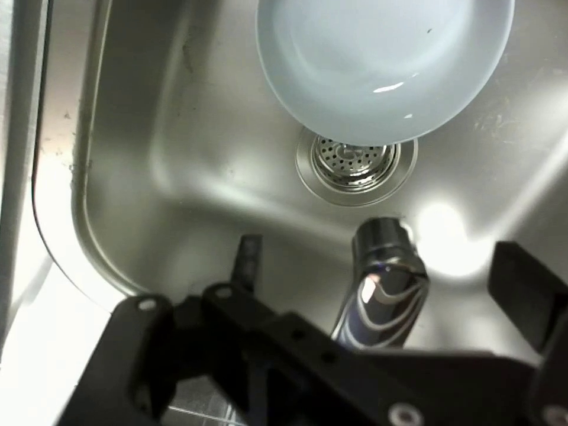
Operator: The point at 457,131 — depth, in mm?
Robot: Its depth is about 425 mm.
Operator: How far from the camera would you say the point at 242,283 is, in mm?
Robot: Roughly 126 mm from the viewpoint.
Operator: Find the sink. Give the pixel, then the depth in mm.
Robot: 213,147, 428 mm
